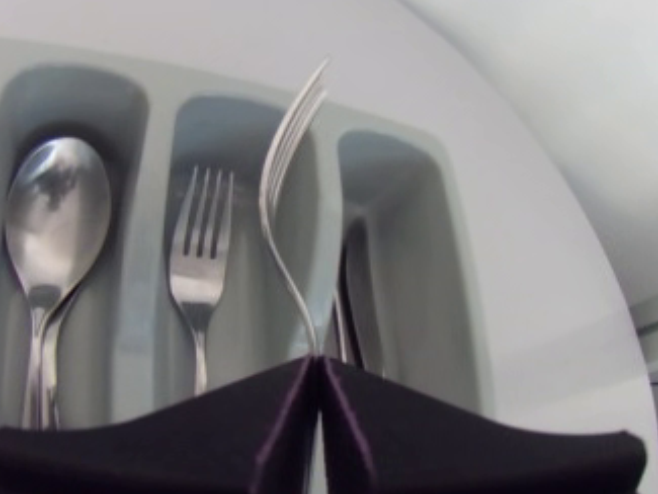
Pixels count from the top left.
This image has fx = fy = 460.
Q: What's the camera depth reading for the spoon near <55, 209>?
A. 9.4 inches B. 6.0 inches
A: B
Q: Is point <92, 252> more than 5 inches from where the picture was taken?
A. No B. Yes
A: B
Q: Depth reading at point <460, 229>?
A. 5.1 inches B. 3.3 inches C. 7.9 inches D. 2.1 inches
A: C
